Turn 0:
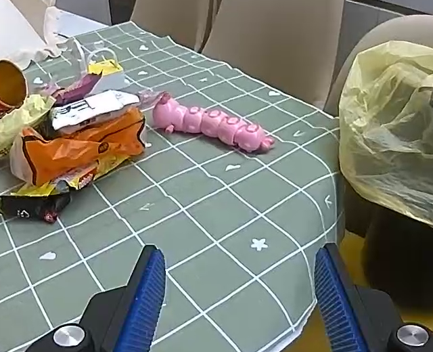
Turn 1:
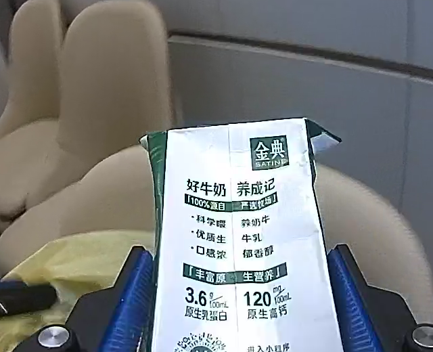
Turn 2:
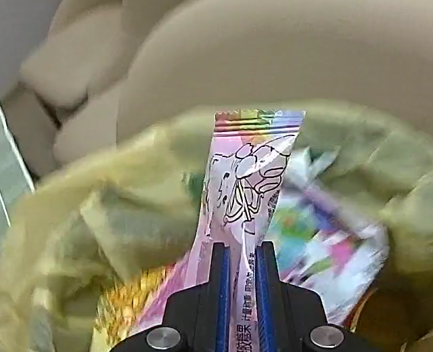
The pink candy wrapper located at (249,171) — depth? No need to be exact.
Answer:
Approximately 0.13 m
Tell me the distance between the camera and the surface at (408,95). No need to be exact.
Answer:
Approximately 0.19 m
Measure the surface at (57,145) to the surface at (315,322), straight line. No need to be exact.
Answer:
Approximately 1.00 m
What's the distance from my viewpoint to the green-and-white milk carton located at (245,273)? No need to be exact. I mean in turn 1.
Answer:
Approximately 0.11 m
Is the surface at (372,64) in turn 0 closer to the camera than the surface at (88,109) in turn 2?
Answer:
Yes
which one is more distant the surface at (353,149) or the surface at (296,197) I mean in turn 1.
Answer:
The surface at (353,149)
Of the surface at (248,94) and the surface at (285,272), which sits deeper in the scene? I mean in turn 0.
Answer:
The surface at (248,94)
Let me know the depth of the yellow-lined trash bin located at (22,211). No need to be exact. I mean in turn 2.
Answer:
Approximately 0.22 m
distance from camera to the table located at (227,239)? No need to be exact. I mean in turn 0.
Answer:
Approximately 0.35 m
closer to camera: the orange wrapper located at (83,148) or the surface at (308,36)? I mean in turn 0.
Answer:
The orange wrapper located at (83,148)
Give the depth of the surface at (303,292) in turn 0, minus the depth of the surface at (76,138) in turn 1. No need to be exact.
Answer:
-0.80 m
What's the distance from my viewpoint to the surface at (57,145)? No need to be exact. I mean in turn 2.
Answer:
Approximately 0.99 m
